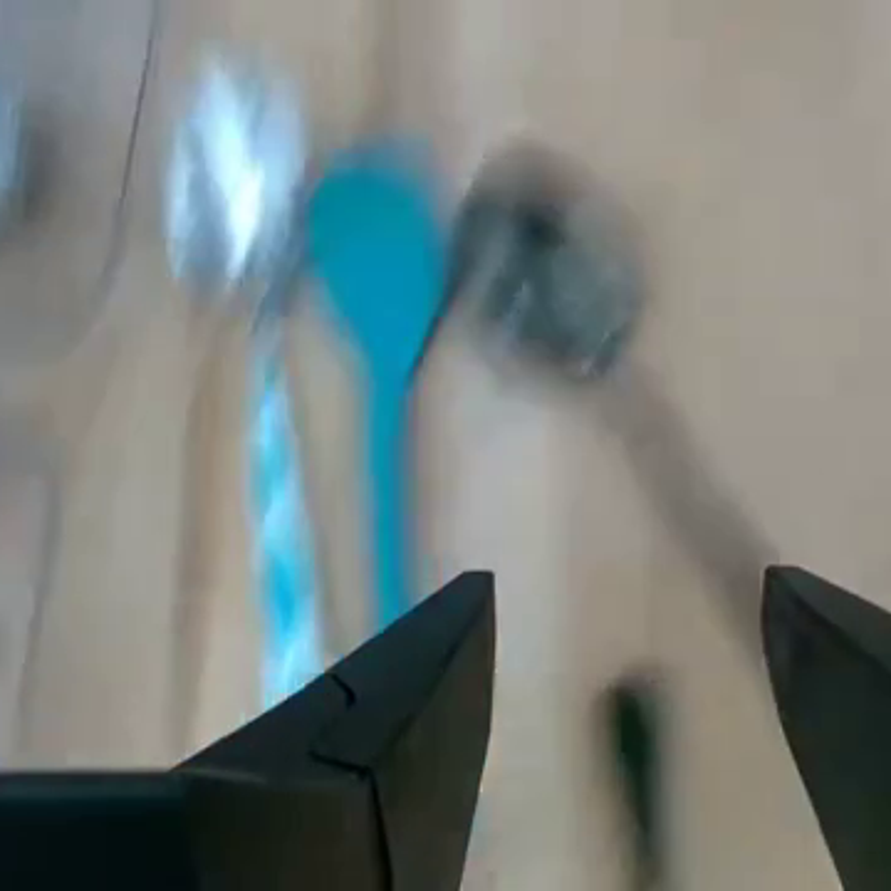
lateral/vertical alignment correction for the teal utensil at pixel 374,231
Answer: left 5.7 cm, up 3.9 cm
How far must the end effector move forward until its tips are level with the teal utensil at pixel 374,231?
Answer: approx. 12.3 cm
